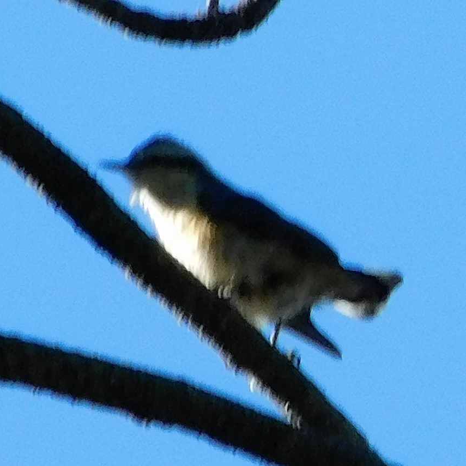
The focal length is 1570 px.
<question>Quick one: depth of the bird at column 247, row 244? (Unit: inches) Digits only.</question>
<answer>21.1</answer>
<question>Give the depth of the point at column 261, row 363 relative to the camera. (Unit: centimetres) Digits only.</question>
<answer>37.6</answer>
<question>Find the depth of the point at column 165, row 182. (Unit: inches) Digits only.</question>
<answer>21.7</answer>
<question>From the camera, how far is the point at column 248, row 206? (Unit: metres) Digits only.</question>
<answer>0.543</answer>
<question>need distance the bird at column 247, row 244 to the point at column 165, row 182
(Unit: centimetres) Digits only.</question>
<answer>3.9</answer>
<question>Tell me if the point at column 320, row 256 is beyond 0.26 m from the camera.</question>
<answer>yes</answer>
